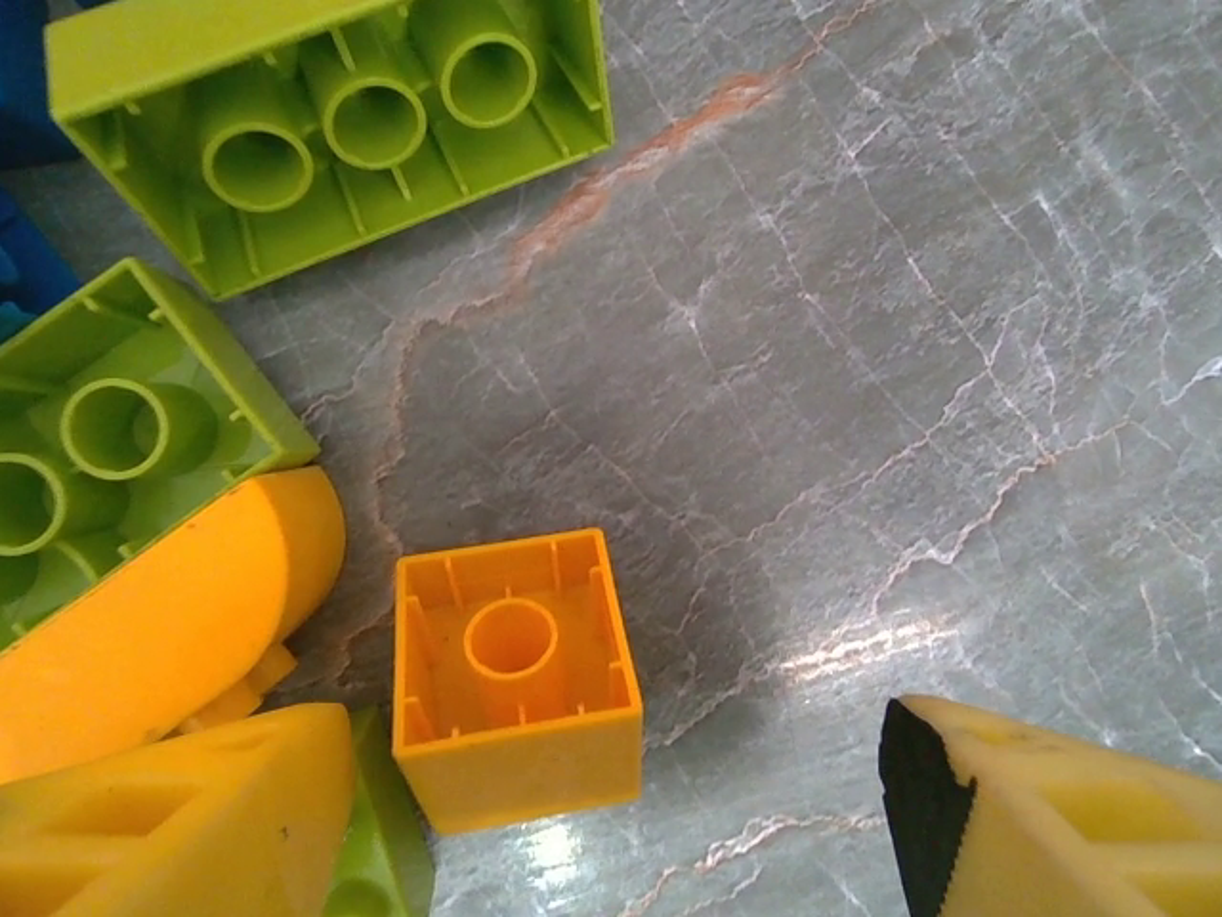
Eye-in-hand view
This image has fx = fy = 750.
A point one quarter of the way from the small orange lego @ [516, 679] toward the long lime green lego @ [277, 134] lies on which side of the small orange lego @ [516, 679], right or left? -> left
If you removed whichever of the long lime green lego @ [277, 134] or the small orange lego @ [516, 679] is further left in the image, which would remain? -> the small orange lego
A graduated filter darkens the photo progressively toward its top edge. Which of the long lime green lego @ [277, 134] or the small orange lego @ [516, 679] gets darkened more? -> the long lime green lego
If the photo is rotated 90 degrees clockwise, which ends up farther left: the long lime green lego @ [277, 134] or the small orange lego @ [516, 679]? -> the small orange lego
